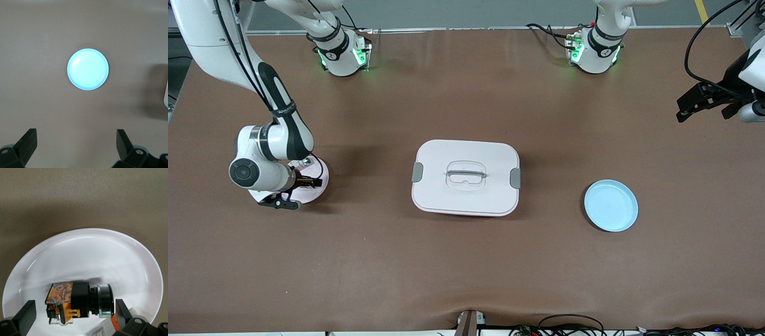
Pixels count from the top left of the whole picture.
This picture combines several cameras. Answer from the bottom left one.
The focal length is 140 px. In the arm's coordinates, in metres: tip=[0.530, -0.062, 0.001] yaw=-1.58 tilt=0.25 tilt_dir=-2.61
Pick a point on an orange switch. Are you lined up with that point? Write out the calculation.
Orange switch: pixel (76, 301)
Going straight down, the gripper lands at: (75, 297)
Gap right in the picture: about -0.001 m
Gap up in the picture: about 0.022 m (measured parallel to the ground, though from here the point appears below the landing spot)
Picture right, in the arm's axes = (cos(yaw), sin(yaw)) = (cos(-1.58), sin(-1.58)) = (-0.009, -1.000)
Picture up, in the arm's axes = (-sin(yaw), cos(yaw)) = (1.000, -0.009)
Move = gap right * picture right + gap up * picture up = -0.001 * (-0.009, -1.000) + 0.022 * (1.000, -0.009) = (0.022, 0.001) m
Goal = tip + move = (0.530, -0.062) + (0.022, 0.001) = (0.552, -0.061) m
Distance to move = sqrt(0.022^2 + 0.001^2) = 0.022 m
Lined up (within 0.02 m)? 0.022 >= 0.02, so no
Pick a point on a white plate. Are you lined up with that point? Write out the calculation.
White plate: pixel (87, 255)
Going straight down, the gripper lands at: (75, 297)
Gap right in the picture: about 0.014 m
Gap up in the picture: about 0.056 m
Picture right, in the arm's axes = (cos(yaw), sin(yaw)) = (cos(-1.58), sin(-1.58)) = (-0.009, -1.000)
Picture up, in the arm's axes = (-sin(yaw), cos(yaw)) = (1.000, -0.009)
Move = gap right * picture right + gap up * picture up = 0.014 * (-0.009, -1.000) + 0.056 * (1.000, -0.009) = (0.056, -0.015) m
Goal = tip + move = (0.530, -0.062) + (0.056, -0.015) = (0.586, -0.077) m
Distance to move = sqrt(0.056^2 + (-0.015)^2) = 0.058 m
Lined up (within 0.02 m)? 0.058 >= 0.02, so no
